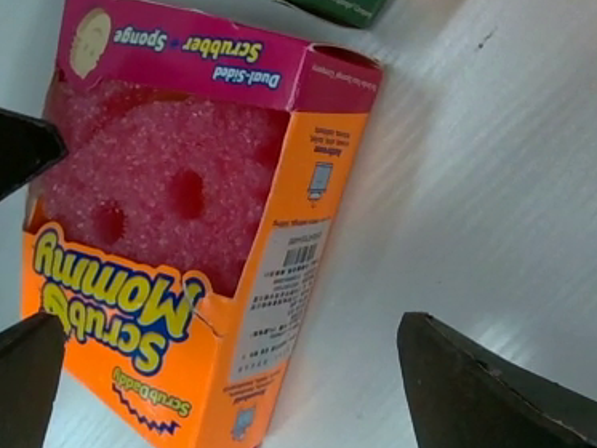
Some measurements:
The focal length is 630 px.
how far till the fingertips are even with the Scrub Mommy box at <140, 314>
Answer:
~25 millimeters.
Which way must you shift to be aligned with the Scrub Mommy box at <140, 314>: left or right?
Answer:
Left.
